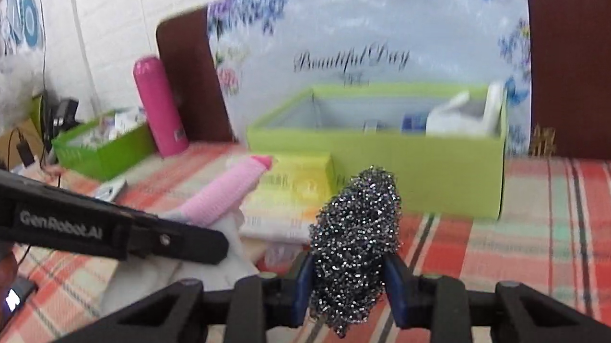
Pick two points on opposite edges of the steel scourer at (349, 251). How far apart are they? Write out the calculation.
Actual size ≈ 3.1 cm
Edges: (311, 249), (390, 254)
Size in the image = √((390 − 311)² + (254 − 249)²) = 79 px
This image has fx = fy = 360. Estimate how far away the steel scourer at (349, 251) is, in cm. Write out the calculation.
Depth = focal length × actual size / size in the image = 360 × 3.1 / 79 = 14.1 cm
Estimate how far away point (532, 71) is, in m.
0.387
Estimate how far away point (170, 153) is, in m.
0.639
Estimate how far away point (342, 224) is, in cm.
14.2
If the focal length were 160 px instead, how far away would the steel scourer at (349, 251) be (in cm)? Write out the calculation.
Depth = focal length × actual size / size in the image = 160 × 3.1 / 79 = 6.3 cm
